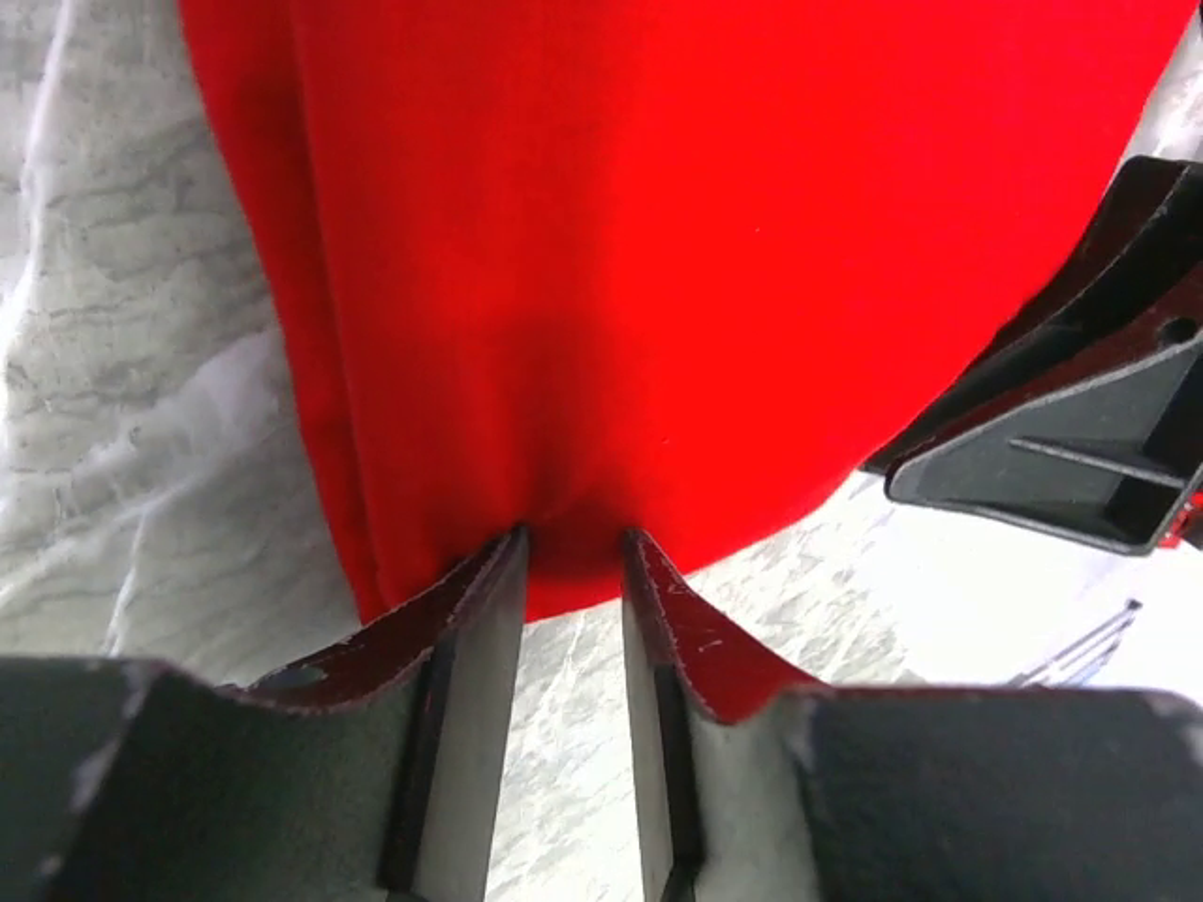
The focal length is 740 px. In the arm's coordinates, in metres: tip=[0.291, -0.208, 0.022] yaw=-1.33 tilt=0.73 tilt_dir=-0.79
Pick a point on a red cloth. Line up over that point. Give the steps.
Red cloth: at (621, 264)
Where the gripper would land: (551, 527)
Gap right in the image ≈ 0.016 m
Gap up in the image ≈ 0.053 m
Image right, in the arm's axes = (cos(yaw), sin(yaw)) = (cos(-1.33), sin(-1.33)) = (0.238, -0.971)
Image up, in the arm's axes = (-sin(yaw), cos(yaw)) = (0.971, 0.238)
Move = gap right * image right + gap up * image up = 0.016 * (0.238, -0.971) + 0.053 * (0.971, 0.238) = (0.055, -0.003) m
Target = tip + move = (0.291, -0.208) + (0.055, -0.003) = (0.346, -0.211) m
Length of the move = sqrt(0.055^2 + (-0.003)^2) = 0.055 m
Lined up before the move (within 0.02 m)? 0.055 >= 0.02, so no
